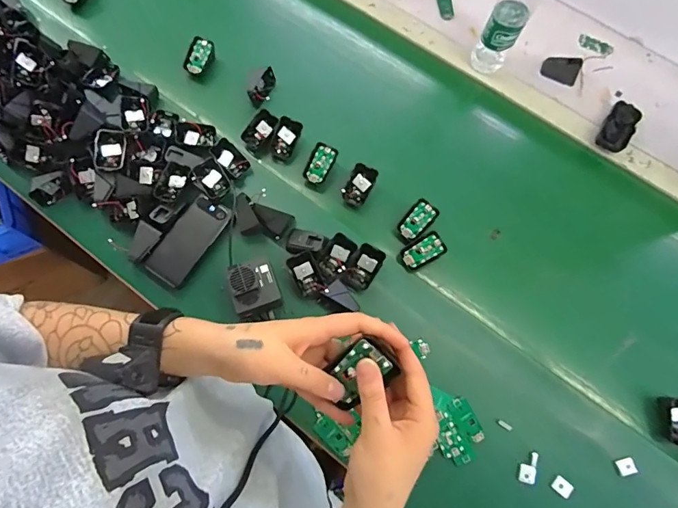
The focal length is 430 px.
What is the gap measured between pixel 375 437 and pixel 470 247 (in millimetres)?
495

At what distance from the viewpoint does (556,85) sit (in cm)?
87.3

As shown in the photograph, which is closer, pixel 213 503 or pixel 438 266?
pixel 213 503

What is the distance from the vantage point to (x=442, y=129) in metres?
0.824

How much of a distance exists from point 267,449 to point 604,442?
20.87 inches

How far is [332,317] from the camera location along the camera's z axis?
365 mm

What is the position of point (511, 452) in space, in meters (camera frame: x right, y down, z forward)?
(0.251, 0.290, 0.655)

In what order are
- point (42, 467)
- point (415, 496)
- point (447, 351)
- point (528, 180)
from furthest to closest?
1. point (528, 180)
2. point (447, 351)
3. point (415, 496)
4. point (42, 467)

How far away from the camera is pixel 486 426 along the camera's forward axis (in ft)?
2.191

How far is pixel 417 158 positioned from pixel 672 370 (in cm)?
52.6

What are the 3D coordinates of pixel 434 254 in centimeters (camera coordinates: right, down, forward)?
(15.3, 0.0, 70.9)

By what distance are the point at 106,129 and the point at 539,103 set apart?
80.1cm

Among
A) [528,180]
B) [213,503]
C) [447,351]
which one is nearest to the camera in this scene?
[213,503]

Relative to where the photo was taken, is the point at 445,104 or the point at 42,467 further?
the point at 445,104

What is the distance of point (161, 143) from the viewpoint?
738 millimetres

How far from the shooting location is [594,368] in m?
0.717

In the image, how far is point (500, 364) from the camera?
69.8 centimetres

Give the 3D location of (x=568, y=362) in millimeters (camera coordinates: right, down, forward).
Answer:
(370, 174, 725)

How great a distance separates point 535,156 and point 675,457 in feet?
1.688

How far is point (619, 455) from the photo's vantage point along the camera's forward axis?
668 millimetres

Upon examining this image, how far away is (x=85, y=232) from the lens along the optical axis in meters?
0.708

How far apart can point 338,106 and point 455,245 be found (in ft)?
1.126
